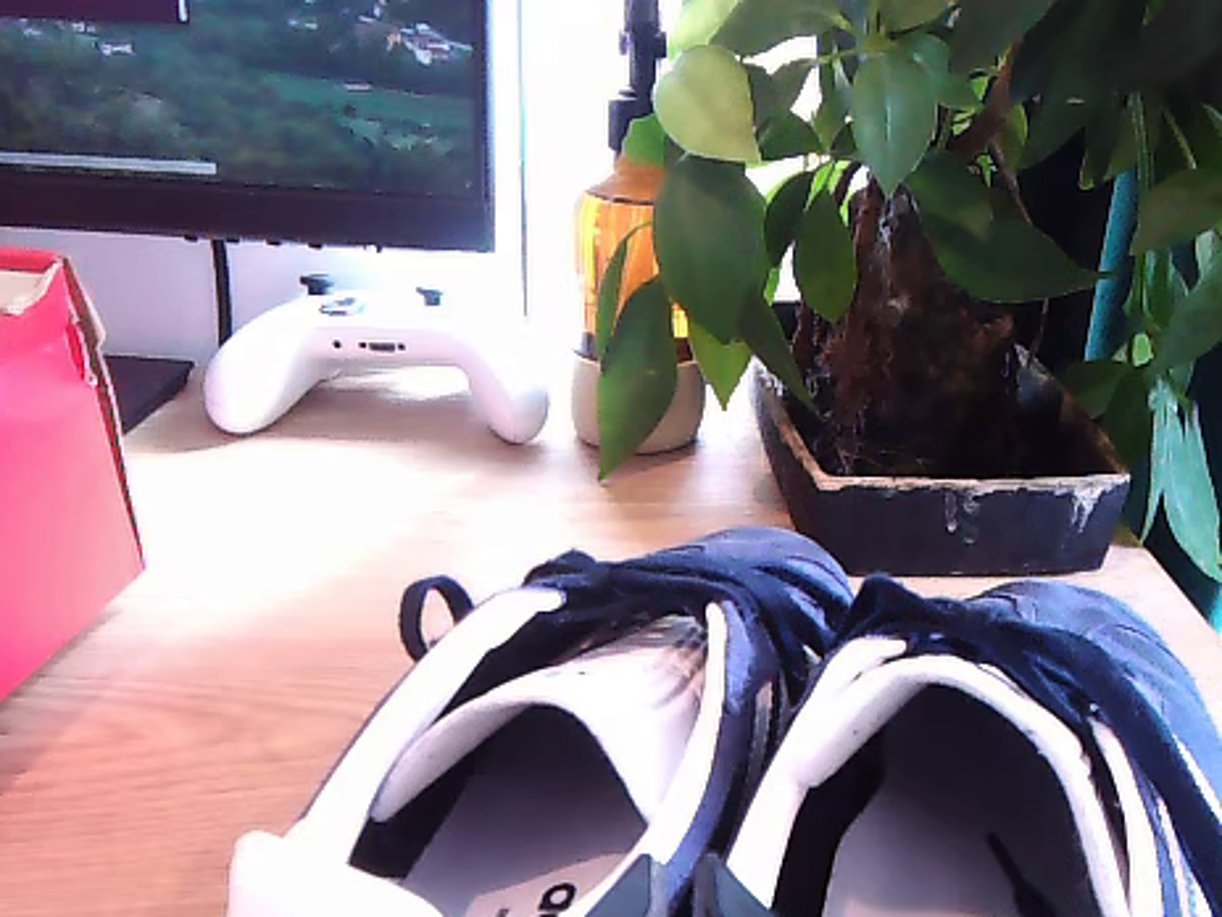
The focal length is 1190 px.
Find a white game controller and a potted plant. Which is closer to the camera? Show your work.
White game controller: pixel (370, 357), depth ≈ 56.5 cm
Potted plant: pixel (936, 317), depth ≈ 45.8 cm
Compare the depths: 45.8 < 56.5
Closer to the camera: potted plant
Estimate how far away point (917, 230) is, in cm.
43.4
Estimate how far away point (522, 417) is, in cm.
54.6
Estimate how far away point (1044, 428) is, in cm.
48.7
